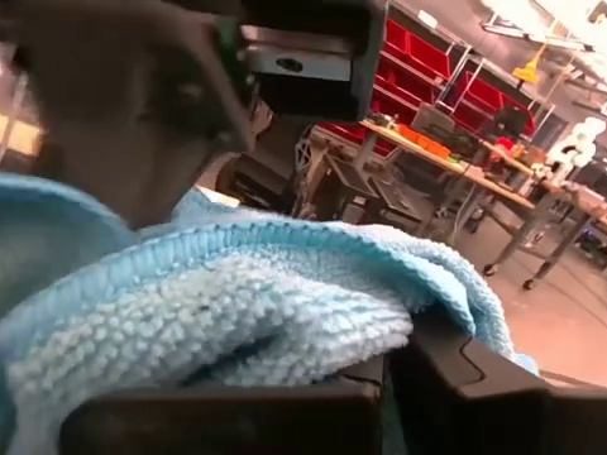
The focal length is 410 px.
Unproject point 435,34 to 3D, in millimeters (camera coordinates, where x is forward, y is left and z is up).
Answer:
(3814, -1270, 1851)

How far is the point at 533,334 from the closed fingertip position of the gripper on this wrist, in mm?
3416

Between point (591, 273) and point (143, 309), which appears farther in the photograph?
point (591, 273)

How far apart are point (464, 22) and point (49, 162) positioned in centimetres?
502.0

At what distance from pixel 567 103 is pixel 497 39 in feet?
3.57

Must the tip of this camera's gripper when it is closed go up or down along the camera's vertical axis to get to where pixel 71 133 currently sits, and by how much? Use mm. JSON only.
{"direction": "up", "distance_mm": 39}

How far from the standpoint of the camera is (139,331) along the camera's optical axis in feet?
0.21

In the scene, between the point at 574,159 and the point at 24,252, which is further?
the point at 574,159

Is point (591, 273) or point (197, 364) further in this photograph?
point (591, 273)

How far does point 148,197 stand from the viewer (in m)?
0.11

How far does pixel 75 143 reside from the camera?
0.09 metres

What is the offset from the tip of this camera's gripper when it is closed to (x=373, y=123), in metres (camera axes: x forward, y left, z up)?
(2.680, -0.465, 0.735)

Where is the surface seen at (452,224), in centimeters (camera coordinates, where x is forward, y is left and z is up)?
(367.6, -138.0, 2.9)

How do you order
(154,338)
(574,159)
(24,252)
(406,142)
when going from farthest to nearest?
(574,159)
(406,142)
(24,252)
(154,338)

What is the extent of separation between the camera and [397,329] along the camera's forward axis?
0.07 metres

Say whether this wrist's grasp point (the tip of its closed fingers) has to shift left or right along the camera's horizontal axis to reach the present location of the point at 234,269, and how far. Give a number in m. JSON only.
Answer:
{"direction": "left", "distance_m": 0.034}

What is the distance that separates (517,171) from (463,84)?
110.8cm

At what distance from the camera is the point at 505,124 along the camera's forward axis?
413.8cm

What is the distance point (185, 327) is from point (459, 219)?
3.83 metres

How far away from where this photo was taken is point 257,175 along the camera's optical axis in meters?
0.49

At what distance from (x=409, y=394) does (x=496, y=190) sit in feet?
11.15

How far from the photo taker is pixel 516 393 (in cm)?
3.9

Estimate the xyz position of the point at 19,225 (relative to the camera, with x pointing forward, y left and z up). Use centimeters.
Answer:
(8.8, 5.6, 0.0)

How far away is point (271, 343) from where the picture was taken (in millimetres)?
67

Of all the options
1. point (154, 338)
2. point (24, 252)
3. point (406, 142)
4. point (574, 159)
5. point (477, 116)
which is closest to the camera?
point (154, 338)

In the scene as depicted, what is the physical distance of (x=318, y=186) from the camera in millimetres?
2316

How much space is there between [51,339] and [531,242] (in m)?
4.22
